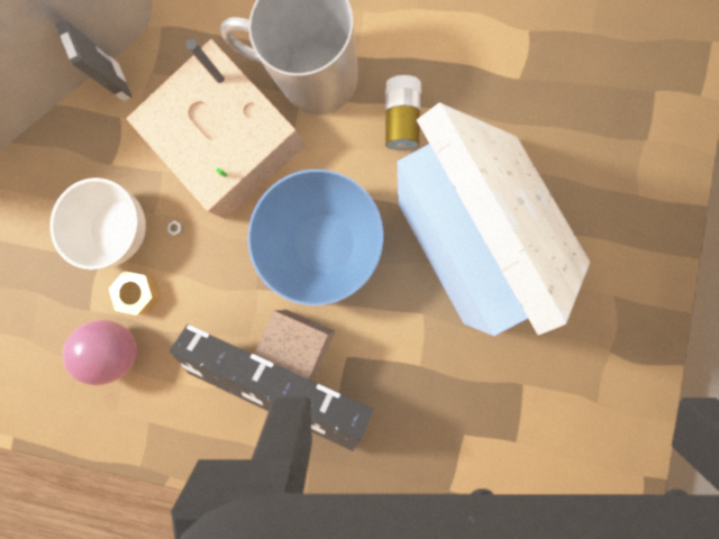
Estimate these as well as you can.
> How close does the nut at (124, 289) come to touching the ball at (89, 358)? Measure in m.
0.01
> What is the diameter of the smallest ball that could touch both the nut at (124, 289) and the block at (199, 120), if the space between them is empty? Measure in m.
0.09
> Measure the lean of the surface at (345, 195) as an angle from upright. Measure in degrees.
33
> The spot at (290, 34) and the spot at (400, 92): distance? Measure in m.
0.12
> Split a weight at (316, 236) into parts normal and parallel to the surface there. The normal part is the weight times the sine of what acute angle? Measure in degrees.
90
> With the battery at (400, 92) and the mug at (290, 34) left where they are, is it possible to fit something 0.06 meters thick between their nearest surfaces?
No
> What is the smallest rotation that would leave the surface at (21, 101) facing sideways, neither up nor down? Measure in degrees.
0
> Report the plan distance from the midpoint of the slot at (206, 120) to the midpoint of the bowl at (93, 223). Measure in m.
0.15
